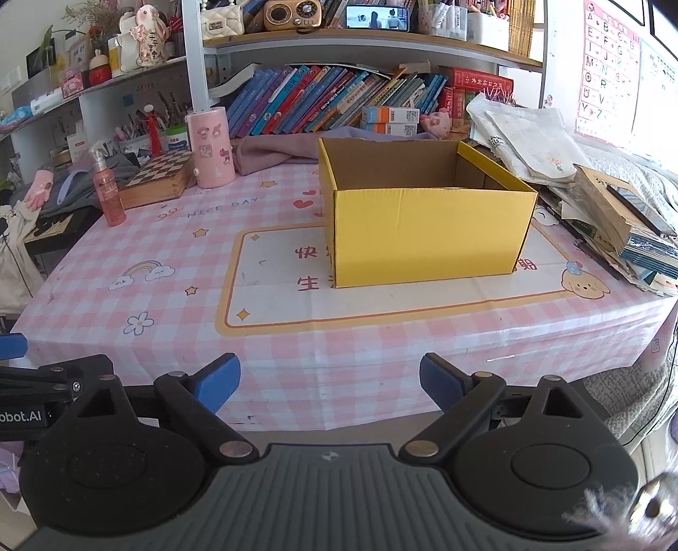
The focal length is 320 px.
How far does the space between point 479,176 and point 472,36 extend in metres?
0.512

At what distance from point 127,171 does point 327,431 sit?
73.3 centimetres

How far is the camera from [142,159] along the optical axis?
0.802 m

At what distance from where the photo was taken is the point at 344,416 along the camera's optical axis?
0.386 m

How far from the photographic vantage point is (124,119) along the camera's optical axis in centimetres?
84.9

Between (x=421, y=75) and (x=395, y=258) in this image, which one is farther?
(x=421, y=75)

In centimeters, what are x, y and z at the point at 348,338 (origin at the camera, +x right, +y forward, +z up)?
(1.9, 30.5, -5.5)

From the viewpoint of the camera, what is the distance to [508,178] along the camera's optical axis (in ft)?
1.144

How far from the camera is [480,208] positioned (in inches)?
12.01

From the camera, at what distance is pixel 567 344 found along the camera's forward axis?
0.337 metres

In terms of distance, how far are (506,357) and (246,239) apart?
0.387 metres

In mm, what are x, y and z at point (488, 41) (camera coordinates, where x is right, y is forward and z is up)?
(413, 558, 619)

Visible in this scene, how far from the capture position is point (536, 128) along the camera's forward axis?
2.009ft

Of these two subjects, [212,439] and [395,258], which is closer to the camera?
[212,439]

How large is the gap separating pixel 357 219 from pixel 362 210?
12mm

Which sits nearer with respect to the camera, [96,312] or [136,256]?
[96,312]

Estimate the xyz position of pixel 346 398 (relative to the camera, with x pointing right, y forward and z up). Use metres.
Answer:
(0.021, 0.354, -0.137)

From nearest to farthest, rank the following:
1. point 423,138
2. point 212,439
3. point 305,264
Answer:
1. point 212,439
2. point 305,264
3. point 423,138

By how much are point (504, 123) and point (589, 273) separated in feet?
1.410

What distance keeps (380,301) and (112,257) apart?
426mm

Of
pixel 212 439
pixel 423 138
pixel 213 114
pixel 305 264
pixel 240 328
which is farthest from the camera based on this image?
pixel 423 138

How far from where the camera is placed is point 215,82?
781 mm

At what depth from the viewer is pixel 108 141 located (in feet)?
2.572
